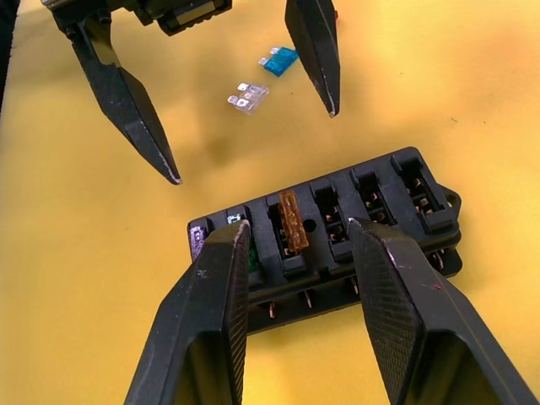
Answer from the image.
Q1. Tell me if the teal fuse at (278, 59) is wider than 0.0076 m.
A1. Yes.

Q2. Based on this photo, what's the distance between the teal fuse at (278, 59) and the pale grey fuse at (249, 95)?
A2. 0.027 m.

